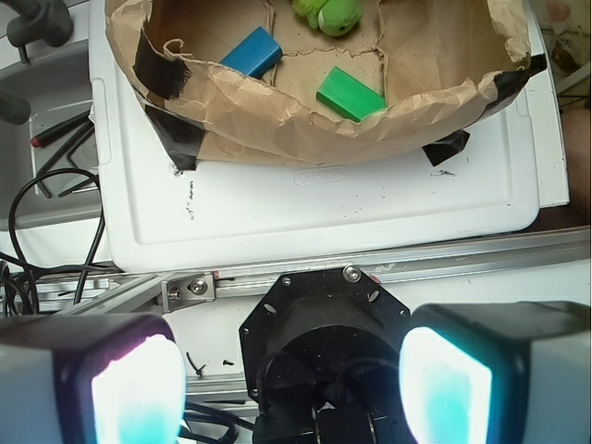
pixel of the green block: (349, 94)
